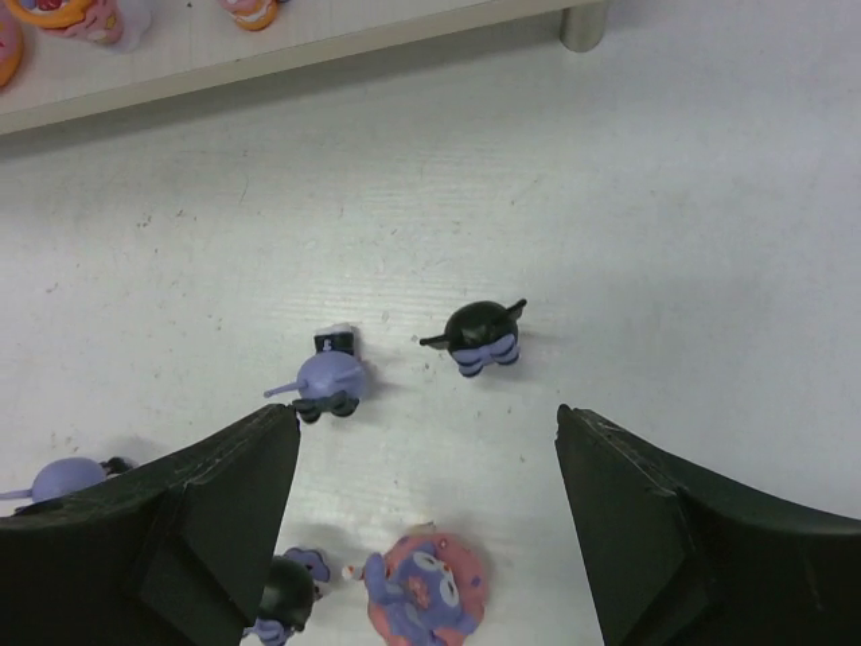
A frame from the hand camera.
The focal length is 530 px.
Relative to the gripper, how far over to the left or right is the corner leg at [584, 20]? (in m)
0.088 meters to the right

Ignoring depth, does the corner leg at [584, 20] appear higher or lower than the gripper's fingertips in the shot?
higher

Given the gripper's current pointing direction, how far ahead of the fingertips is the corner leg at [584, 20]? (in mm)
226 millimeters

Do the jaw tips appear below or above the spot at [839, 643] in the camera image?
above

